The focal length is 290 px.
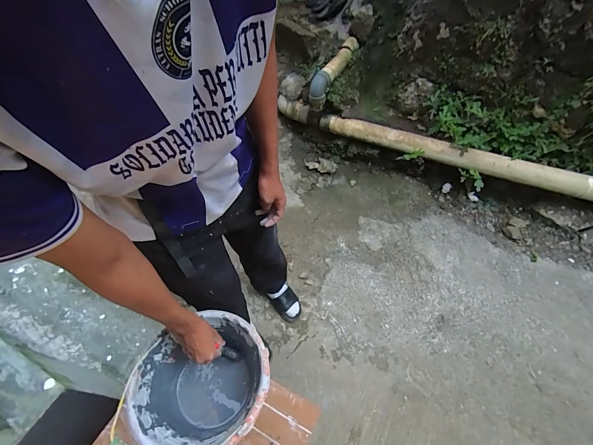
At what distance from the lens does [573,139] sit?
147.4cm

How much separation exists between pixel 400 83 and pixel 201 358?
5.418 ft

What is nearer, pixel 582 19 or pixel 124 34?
pixel 124 34

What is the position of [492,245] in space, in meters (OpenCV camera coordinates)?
(1.062, 0.123, 1.581)

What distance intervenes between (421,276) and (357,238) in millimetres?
367

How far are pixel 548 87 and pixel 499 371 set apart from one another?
130.9cm

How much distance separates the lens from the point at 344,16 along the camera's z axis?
68.89 inches

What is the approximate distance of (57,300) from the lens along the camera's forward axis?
4.306ft

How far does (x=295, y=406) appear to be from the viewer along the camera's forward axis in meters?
0.765

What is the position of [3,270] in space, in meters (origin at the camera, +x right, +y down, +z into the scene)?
(-1.410, 0.230, 1.407)

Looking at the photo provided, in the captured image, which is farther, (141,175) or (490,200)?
(490,200)

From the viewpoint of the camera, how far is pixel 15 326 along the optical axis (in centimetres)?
123.3

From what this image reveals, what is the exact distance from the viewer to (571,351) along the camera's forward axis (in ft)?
4.318

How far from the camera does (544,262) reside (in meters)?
1.528

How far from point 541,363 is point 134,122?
5.703ft

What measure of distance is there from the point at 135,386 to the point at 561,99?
1944 millimetres

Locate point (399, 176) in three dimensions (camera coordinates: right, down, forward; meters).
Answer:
(0.626, -0.279, 1.781)

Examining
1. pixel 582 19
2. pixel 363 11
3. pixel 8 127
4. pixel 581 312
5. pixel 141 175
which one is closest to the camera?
pixel 8 127

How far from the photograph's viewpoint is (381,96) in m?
1.740

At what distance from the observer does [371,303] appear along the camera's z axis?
4.566ft

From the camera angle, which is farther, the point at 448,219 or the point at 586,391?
the point at 448,219

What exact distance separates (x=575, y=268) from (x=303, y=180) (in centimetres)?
150.9

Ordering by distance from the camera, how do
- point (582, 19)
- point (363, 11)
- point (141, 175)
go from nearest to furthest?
point (141, 175)
point (582, 19)
point (363, 11)
